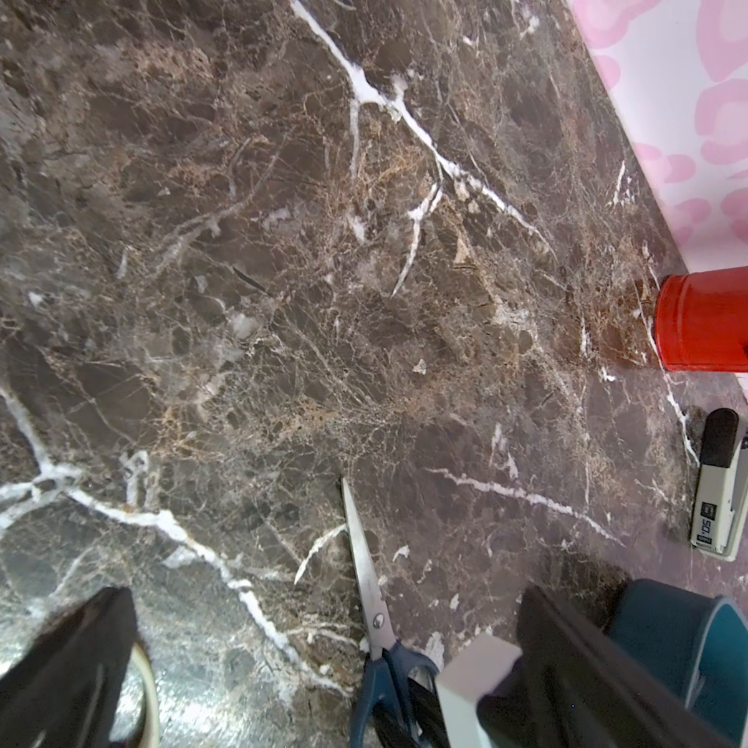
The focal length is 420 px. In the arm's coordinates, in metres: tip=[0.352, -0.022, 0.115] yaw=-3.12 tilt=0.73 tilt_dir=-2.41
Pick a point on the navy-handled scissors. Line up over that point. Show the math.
Navy-handled scissors: pixel (385, 702)
Going straight down, the gripper lands at: (190, 496)
Error right in the picture ≈ 0.100 m
Error up in the picture ≈ -0.120 m
Picture right, in the arm's axes = (cos(yaw), sin(yaw)) = (cos(-3.12), sin(-3.12)) = (-1.000, -0.022)
Picture up, in the arm's axes = (-sin(yaw), cos(yaw)) = (0.022, -1.000)
Move = error right × picture right + error up × picture up = 0.100 × (-1.000, -0.022) + (-0.120) × (0.022, -1.000) = (-0.103, 0.118) m
Target = tip + move = (0.352, -0.022) + (-0.103, 0.118) = (0.249, 0.096) m
Distance to move = √((-0.103)² + 0.118²) = 0.157 m
Lined up already (within 0.02 m)? 0.157 ≥ 0.02, so no
